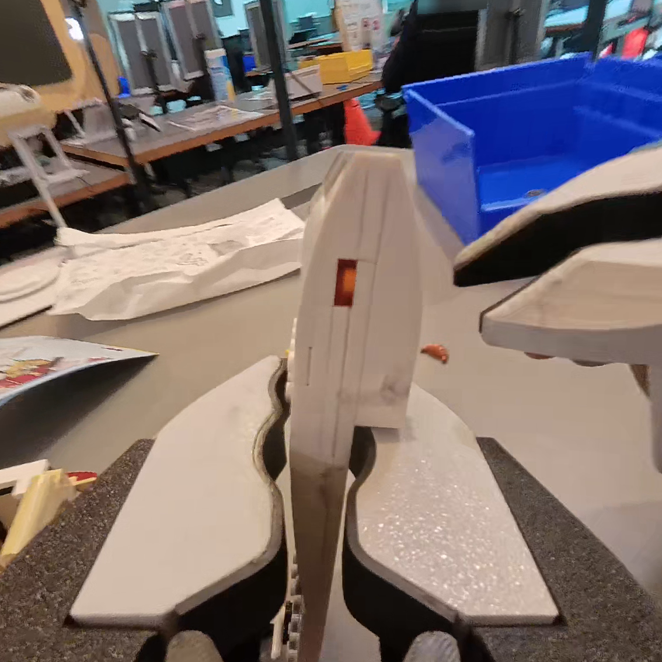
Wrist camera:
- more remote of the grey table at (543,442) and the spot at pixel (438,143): the spot at pixel (438,143)
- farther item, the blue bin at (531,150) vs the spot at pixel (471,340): the blue bin at (531,150)
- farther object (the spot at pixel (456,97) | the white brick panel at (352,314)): the spot at pixel (456,97)
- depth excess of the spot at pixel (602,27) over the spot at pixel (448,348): 1033 mm
